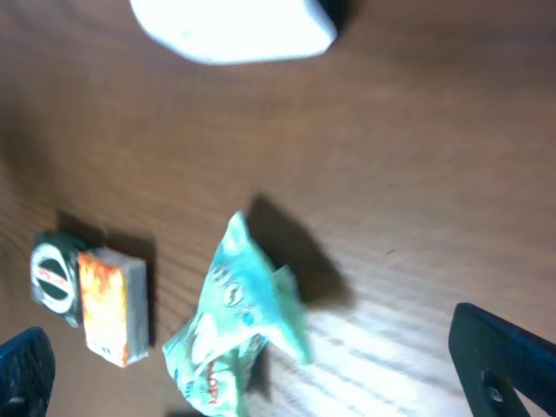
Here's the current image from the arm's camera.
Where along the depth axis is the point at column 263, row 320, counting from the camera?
18.8cm
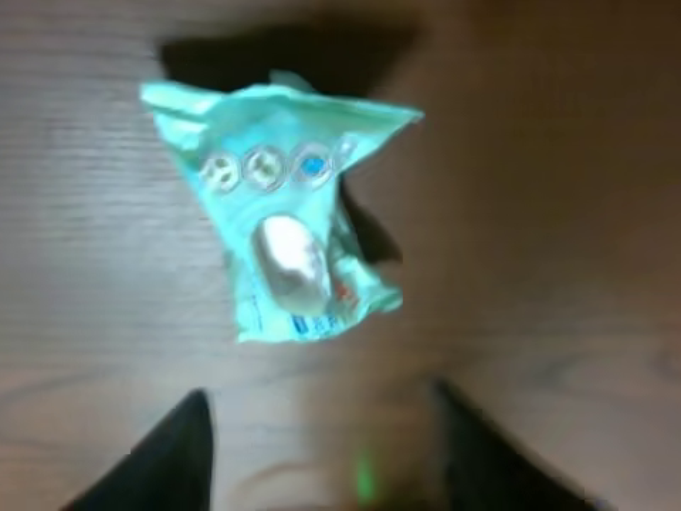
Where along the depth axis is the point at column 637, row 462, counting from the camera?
40.1cm
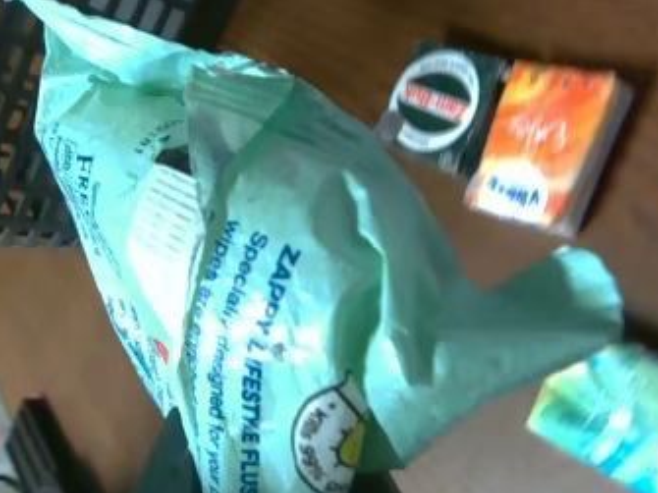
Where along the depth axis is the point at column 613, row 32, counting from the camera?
32.7cm
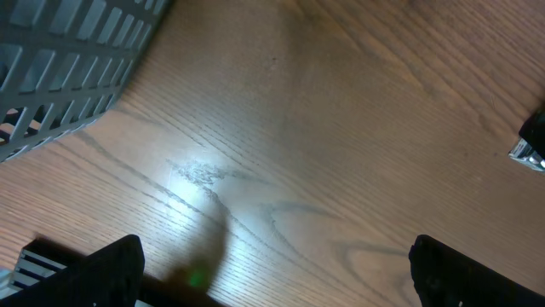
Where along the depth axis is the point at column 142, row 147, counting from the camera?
32.4cm
